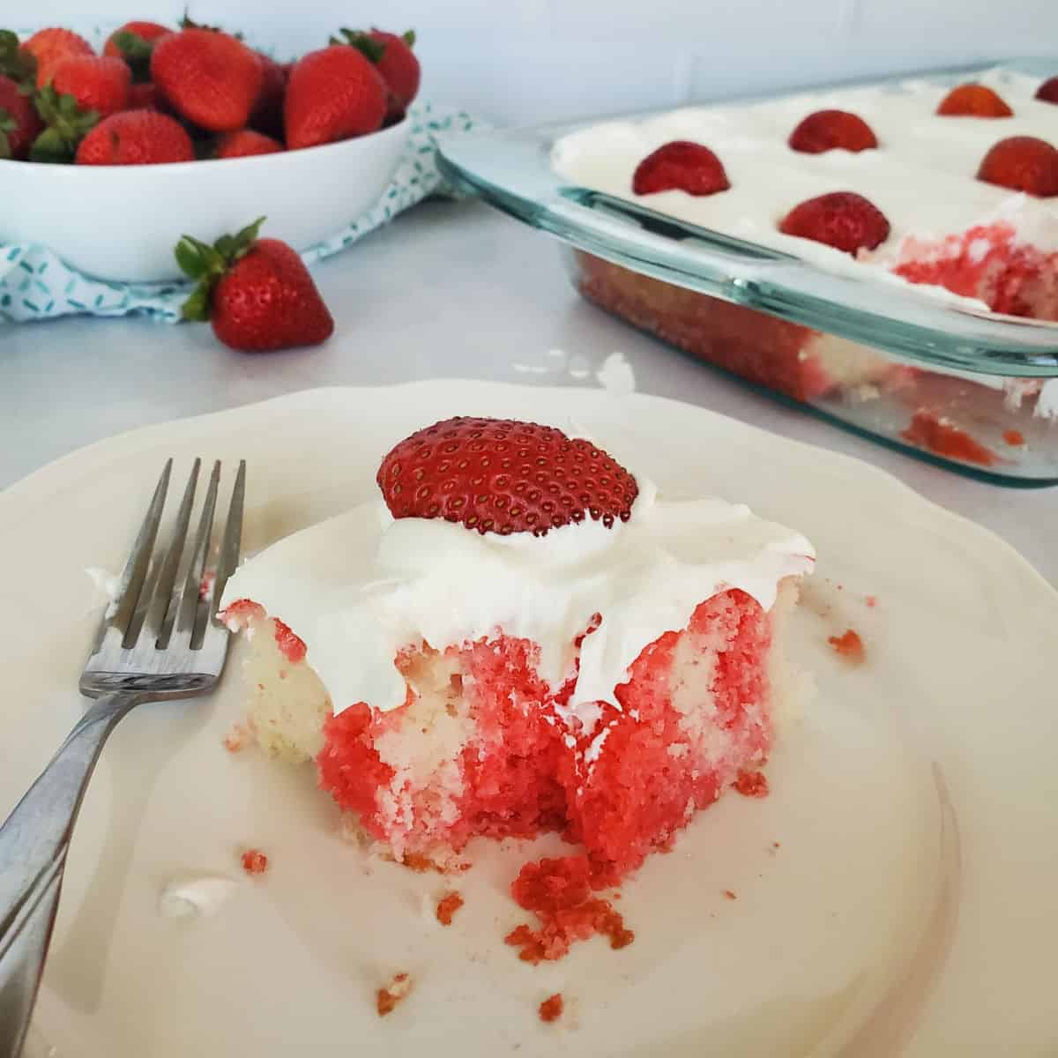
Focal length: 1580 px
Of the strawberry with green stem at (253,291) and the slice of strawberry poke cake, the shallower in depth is the slice of strawberry poke cake.
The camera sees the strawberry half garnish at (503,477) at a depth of 26 cm.
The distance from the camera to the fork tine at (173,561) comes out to 29 cm.
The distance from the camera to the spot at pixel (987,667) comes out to 27 cm.
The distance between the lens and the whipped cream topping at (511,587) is 25 cm.
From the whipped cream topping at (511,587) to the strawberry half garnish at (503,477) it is 2 cm.
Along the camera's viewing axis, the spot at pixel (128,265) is 42 cm out.
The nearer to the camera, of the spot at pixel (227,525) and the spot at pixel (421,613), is the spot at pixel (421,613).
